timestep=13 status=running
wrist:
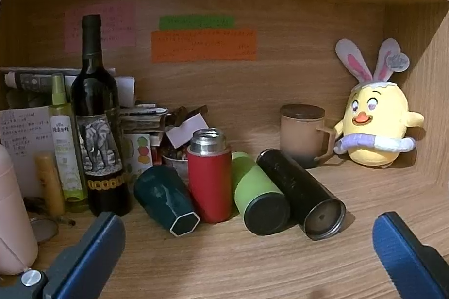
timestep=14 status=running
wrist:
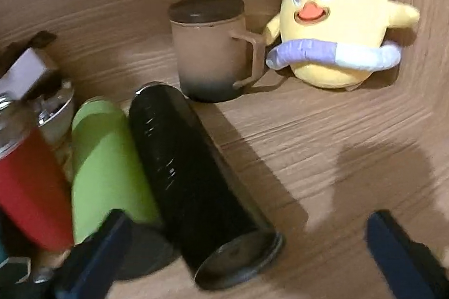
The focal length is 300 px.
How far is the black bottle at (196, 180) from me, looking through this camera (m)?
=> Estimated at 0.188 meters.
